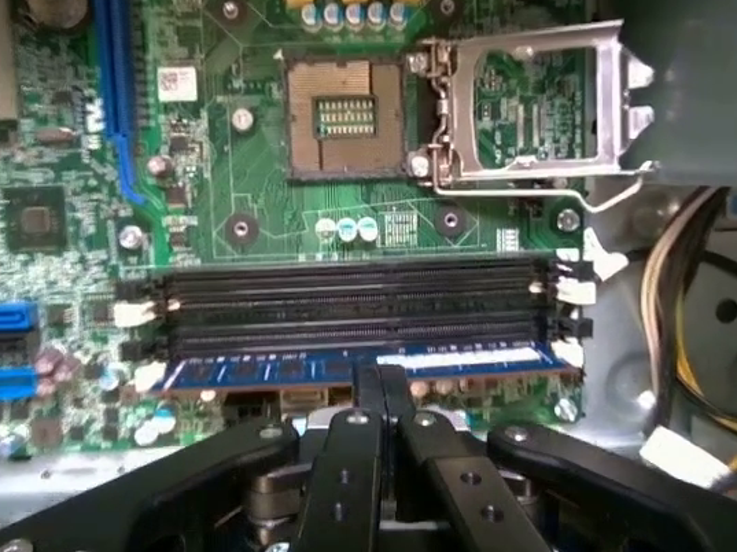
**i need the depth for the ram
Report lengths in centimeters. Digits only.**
18.4

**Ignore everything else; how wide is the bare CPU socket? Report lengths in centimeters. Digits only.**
4.0

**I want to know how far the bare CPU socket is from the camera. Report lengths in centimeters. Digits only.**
19.1

